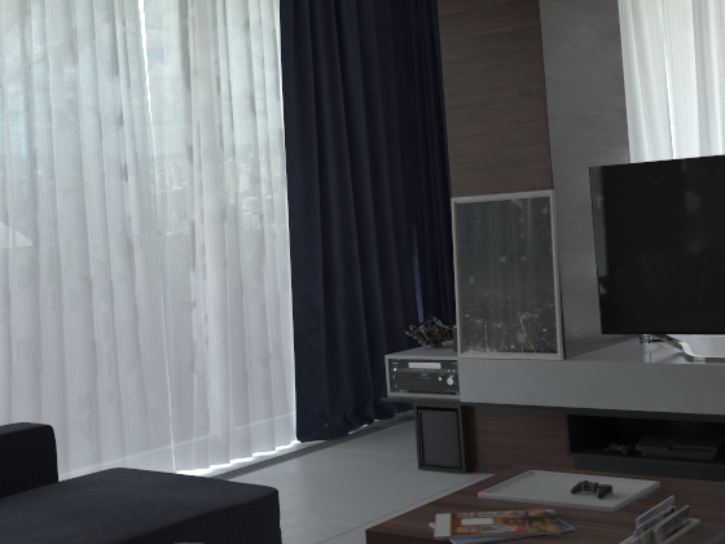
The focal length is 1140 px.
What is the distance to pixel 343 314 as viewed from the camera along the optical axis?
634 centimetres

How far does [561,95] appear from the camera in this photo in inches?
191

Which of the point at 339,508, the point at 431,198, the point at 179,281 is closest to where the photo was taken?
the point at 339,508

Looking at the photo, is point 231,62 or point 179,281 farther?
point 231,62

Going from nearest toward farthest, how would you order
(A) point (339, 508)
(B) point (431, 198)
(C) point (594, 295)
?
(A) point (339, 508)
(C) point (594, 295)
(B) point (431, 198)

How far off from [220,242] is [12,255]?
3.81 ft

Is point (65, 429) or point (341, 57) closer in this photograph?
point (65, 429)

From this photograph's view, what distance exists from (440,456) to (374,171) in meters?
2.04

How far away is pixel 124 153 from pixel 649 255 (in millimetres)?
2294

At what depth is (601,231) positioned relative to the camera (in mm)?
4809

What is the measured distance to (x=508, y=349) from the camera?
4.90m

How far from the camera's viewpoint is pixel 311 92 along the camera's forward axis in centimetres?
608

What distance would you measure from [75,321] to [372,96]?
8.02 feet

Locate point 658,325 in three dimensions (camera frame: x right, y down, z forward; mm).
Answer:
(1196, 214, 4693)

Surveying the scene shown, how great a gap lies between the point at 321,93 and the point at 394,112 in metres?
0.68

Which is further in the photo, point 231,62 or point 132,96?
point 231,62

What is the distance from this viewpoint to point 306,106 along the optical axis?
6.08 m

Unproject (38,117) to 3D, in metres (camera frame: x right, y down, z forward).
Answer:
(-1.37, -0.65, 4.75)

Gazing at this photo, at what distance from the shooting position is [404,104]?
270 inches

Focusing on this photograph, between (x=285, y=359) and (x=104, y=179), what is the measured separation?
5.00 ft

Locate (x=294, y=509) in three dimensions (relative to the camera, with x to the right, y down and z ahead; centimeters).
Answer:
(-27, 95, 465)

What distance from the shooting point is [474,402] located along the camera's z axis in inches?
197

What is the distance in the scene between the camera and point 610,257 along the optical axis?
4.79 metres
